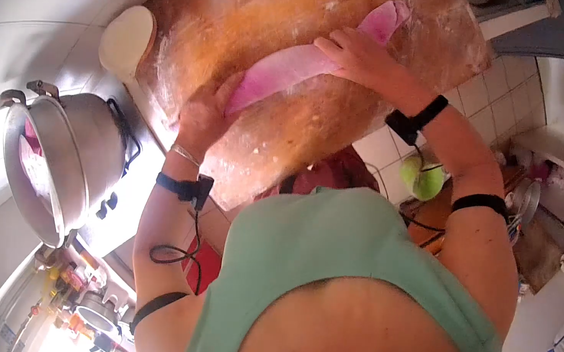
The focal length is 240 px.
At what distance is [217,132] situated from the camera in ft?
1.372

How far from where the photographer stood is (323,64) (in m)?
0.393

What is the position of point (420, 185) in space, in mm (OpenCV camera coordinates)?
(969, 69, 1449)

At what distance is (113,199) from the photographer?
653 millimetres

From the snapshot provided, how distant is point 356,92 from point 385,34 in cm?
14.5

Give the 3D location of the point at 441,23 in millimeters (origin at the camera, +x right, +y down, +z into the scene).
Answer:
(384, -377, 384)

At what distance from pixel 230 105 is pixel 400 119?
31.7 cm

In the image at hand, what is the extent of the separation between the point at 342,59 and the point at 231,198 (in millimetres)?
407

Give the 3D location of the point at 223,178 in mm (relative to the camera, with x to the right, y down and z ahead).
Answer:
(-141, 7, 557)

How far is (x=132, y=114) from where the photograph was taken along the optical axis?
542 mm

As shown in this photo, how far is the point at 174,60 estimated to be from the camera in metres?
0.456

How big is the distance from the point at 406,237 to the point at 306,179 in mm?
292

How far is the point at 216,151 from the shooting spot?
1.748 ft

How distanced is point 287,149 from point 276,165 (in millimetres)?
43

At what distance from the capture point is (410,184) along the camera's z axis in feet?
4.656

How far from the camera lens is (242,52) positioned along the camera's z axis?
0.449 metres

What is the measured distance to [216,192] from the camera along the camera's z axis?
0.573 meters

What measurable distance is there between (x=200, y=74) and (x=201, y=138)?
177mm
